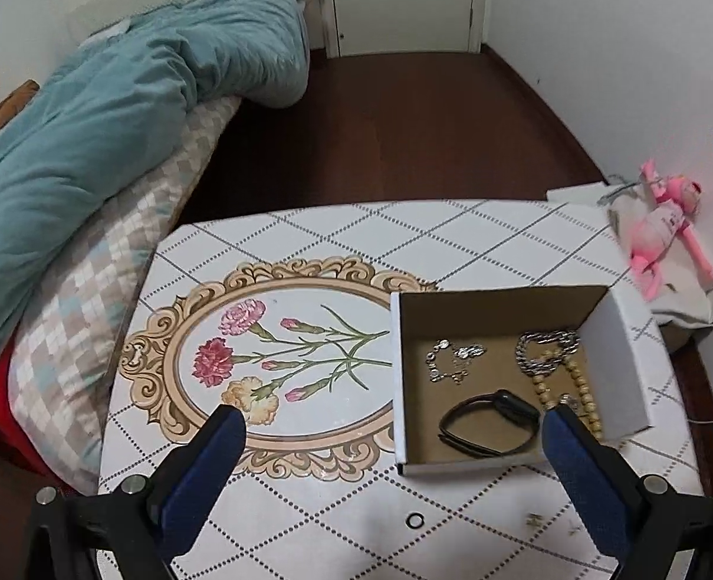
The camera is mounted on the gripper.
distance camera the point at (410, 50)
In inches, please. 71.7 inches
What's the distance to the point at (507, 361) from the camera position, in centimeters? 28.2 centimeters
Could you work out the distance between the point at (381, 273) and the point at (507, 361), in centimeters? 14.5 centimeters
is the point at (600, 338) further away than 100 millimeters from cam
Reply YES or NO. YES
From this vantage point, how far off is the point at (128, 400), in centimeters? 29.4 centimeters
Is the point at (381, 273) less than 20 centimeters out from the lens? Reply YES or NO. NO
